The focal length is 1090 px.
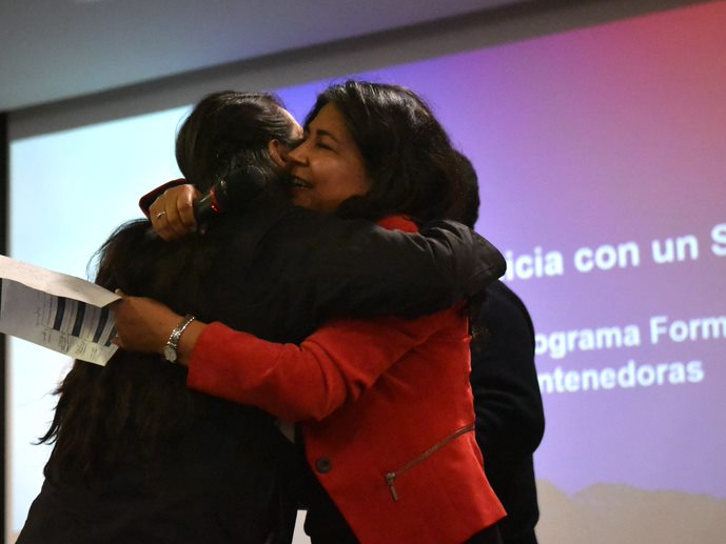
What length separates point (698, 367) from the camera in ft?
12.4

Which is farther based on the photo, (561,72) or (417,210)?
(561,72)

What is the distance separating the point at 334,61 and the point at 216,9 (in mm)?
617

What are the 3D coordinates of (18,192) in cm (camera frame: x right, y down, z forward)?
(-161, -37, 499)

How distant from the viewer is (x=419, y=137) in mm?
1511

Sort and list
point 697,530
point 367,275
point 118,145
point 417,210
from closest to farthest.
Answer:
point 367,275 → point 417,210 → point 697,530 → point 118,145

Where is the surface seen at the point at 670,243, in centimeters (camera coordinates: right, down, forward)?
(107, -10, 386)

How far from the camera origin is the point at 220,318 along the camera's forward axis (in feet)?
4.33

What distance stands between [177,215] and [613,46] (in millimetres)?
3056

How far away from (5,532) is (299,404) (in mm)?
3965

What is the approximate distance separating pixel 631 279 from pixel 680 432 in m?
0.55

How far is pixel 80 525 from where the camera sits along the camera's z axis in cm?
126

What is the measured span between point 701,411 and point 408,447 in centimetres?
265

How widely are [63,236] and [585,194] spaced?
2.31m

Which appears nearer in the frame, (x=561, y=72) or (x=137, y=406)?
(x=137, y=406)

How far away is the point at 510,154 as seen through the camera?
13.5ft

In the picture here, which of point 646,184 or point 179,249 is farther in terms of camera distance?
point 646,184

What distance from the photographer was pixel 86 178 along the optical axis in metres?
4.79

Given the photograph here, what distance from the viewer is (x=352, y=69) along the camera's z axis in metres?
4.46

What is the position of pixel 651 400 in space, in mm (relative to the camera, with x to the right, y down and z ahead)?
(989, 440, 3806)

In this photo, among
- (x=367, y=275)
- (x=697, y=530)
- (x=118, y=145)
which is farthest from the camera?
(x=118, y=145)

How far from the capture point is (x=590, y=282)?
155 inches

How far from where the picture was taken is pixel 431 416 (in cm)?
137
